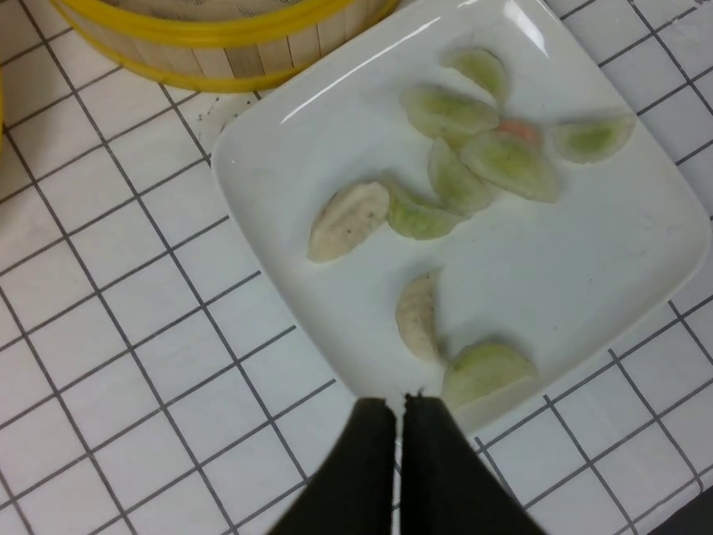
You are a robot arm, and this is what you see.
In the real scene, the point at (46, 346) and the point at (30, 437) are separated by 5.1 centimeters, point to point.
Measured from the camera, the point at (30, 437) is 41.9 centimeters away.
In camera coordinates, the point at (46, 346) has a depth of 42.9 centimeters.
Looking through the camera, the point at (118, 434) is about 41.8 centimeters away.
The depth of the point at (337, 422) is 41.8 centimeters.
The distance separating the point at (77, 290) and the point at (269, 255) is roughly 11.5 centimeters.
